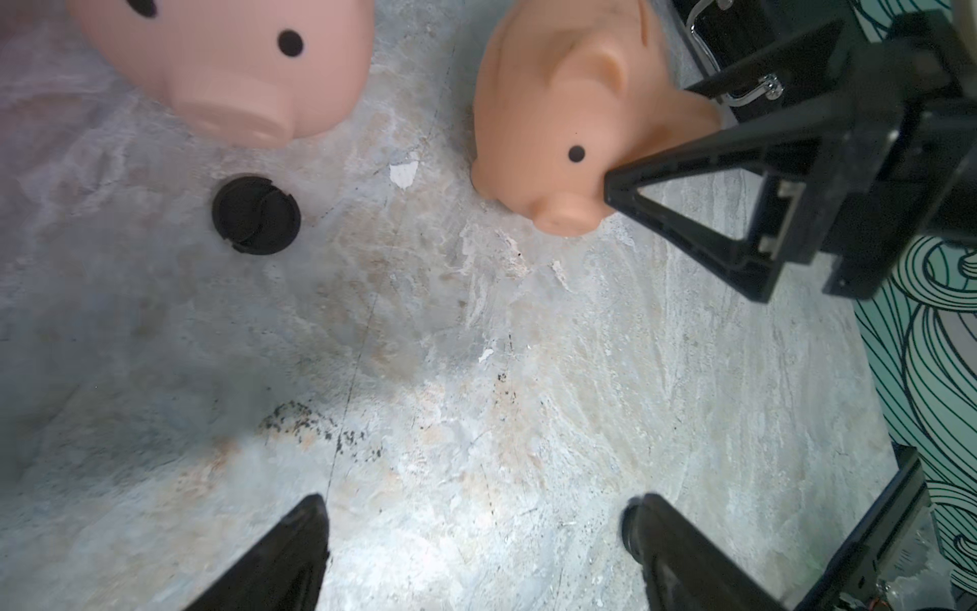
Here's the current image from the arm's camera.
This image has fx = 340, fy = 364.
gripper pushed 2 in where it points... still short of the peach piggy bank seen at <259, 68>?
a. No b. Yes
b. Yes
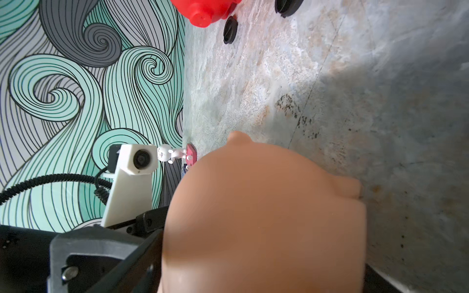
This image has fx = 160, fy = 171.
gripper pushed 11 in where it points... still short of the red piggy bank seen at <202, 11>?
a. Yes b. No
b. No
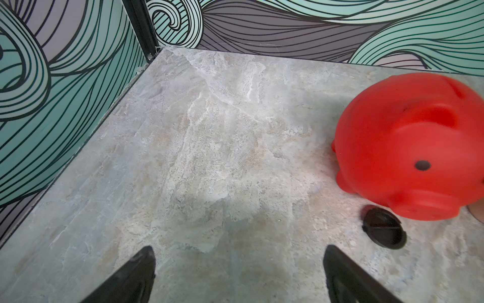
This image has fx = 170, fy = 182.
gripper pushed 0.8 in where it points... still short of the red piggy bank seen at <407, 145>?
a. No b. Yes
b. Yes
